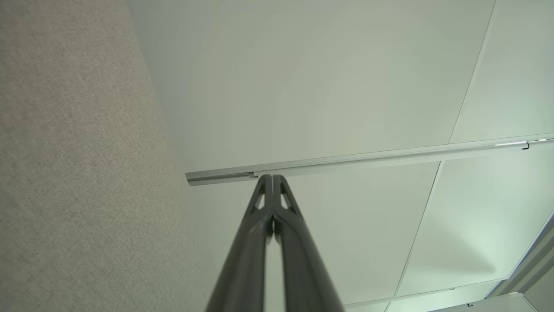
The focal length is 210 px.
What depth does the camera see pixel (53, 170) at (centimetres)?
15.4 centimetres
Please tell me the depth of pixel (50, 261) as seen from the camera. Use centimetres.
14.1 centimetres
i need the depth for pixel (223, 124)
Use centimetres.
69.8 centimetres
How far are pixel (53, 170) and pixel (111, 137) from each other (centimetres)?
7.8 centimetres
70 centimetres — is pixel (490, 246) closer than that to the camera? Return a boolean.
false
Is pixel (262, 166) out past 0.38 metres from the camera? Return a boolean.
true
